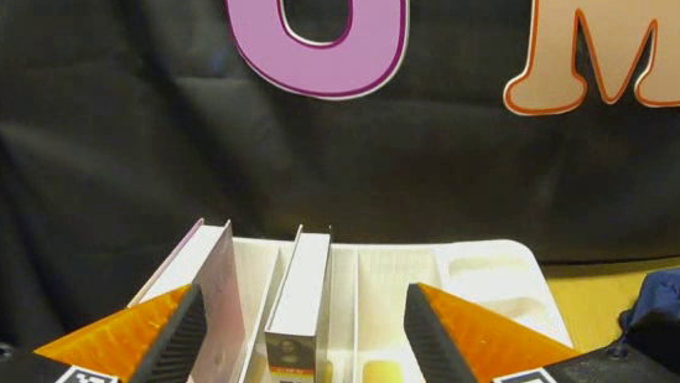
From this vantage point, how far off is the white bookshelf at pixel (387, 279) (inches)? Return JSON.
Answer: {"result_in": 16.7}
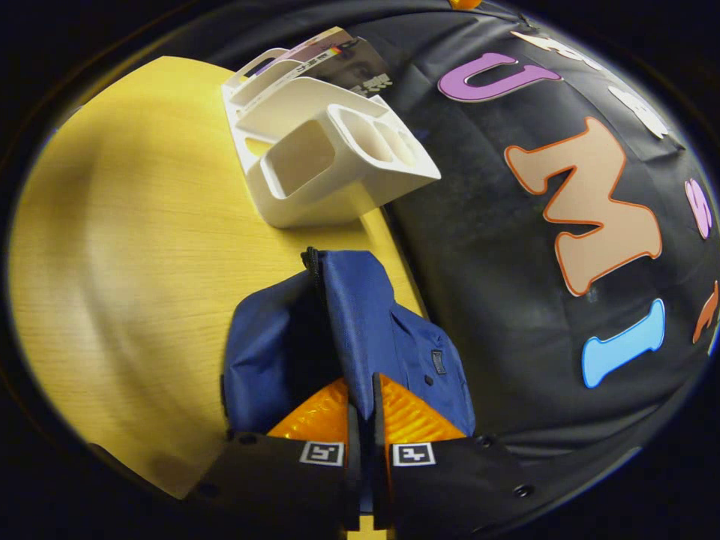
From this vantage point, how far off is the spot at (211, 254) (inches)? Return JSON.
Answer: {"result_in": 7.5}
